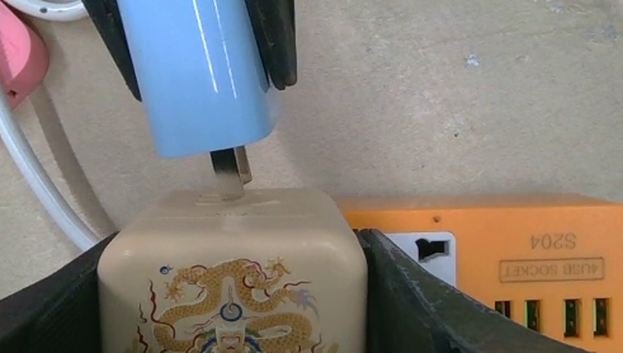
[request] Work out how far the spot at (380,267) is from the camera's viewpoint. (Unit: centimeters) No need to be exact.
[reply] About 12 cm
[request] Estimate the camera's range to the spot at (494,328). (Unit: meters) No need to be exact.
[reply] About 0.09 m
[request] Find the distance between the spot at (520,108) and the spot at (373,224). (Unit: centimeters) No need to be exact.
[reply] About 9 cm
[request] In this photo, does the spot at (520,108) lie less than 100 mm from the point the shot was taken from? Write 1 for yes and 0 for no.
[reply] 0
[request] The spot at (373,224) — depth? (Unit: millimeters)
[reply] About 173 mm
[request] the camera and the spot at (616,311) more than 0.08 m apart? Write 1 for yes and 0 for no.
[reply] 1
